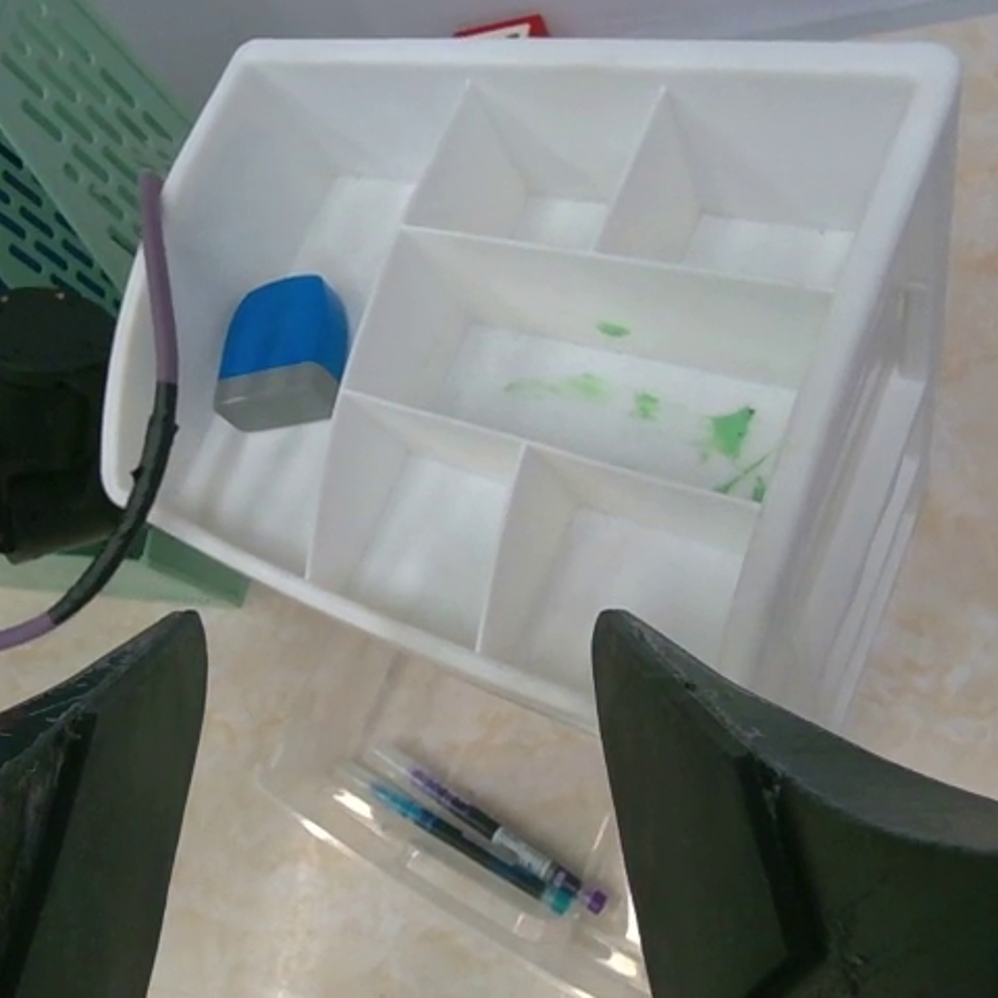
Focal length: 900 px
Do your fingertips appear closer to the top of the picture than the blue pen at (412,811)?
Yes
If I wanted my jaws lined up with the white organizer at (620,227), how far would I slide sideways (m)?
Right by 0.058 m
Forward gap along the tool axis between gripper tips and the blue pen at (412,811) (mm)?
100 mm
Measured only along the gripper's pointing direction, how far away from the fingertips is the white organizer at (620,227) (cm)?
13.6 cm
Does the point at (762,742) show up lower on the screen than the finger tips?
Yes
